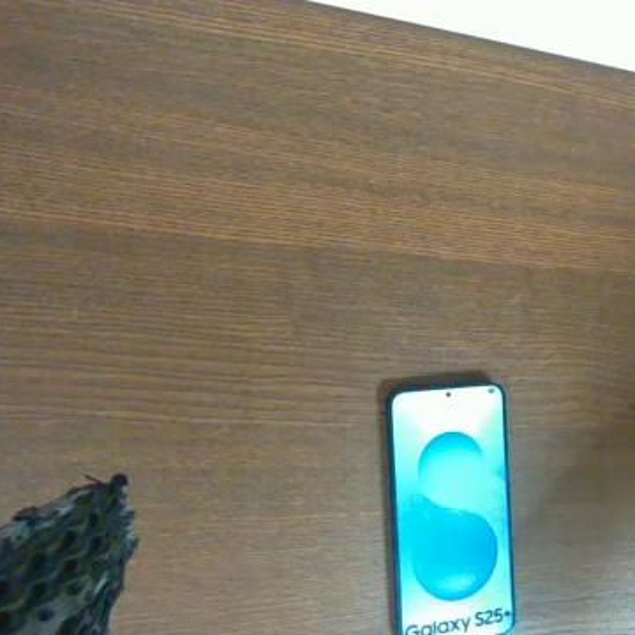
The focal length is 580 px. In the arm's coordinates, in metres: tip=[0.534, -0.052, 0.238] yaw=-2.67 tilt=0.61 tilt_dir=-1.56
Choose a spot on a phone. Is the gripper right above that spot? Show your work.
Phone: pixel (447, 420)
Going straight down, the gripper lands at: (274, 409)
Error right in the image: about 0.102 m
Error up in the image: about -0.007 m
Image right, in the arm's axes = (cos(yaw), sin(yaw)) = (cos(-2.67), sin(-2.67)) = (-0.891, -0.454)
Image up, in the arm's axes = (-sin(yaw), cos(yaw)) = (0.454, -0.891)
Move = error right * image right + error up * image up = 0.102 * (-0.891, -0.454) + (-0.007) * (0.454, -0.891) = (-0.094, -0.040) m
New position = tip + move = (0.534, -0.052) + (-0.094, -0.040) = (0.440, -0.092) m
Length of the move = sqrt((-0.094)^2 + (-0.040)^2) = 0.102 m
Lined up (within 0.02 m)? 0.102 >= 0.02, so no
